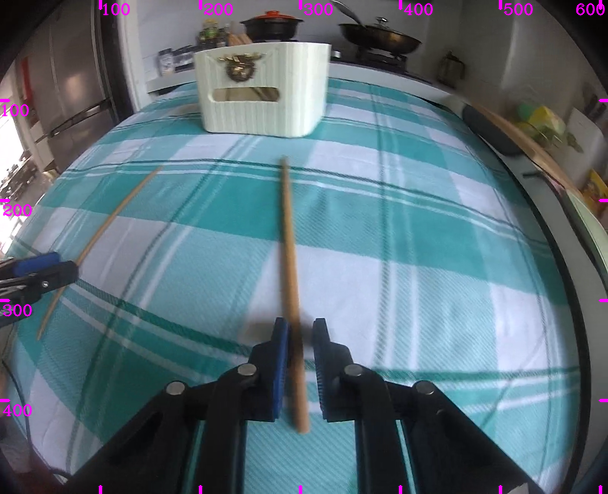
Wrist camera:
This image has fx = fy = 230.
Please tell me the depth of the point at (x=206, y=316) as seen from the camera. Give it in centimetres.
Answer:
12.9 centimetres.
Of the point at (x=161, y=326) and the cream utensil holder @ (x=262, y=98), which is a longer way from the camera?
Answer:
The cream utensil holder @ (x=262, y=98).
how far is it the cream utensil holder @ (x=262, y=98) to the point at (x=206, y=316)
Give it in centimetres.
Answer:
24.6 centimetres.
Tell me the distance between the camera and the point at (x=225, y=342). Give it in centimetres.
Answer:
12.0 centimetres.
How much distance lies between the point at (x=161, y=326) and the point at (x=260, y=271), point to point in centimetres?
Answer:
7.3 centimetres.
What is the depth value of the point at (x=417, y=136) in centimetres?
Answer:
29.9 centimetres.
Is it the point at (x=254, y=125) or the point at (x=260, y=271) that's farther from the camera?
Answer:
The point at (x=254, y=125).
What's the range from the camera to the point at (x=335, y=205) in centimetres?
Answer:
18.8 centimetres.
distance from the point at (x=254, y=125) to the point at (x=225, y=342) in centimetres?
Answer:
25.5 centimetres.
